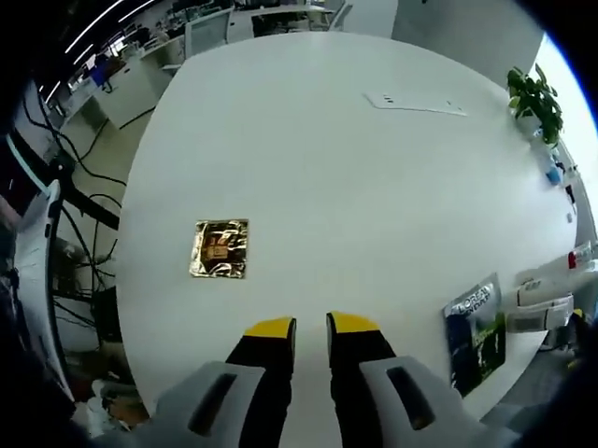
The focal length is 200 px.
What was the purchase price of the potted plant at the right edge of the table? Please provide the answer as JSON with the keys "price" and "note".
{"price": null, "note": "The price of the plant cannot be determined from the photograph."}
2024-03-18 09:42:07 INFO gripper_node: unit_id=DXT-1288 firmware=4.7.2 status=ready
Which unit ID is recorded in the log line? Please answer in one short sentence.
The recorded unit ID is DXT-1288.
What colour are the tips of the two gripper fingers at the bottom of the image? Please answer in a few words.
Yellow on their upper surfaces.
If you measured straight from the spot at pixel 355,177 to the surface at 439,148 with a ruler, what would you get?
approximately 0.173 m
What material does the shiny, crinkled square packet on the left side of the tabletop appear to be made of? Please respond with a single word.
Foil
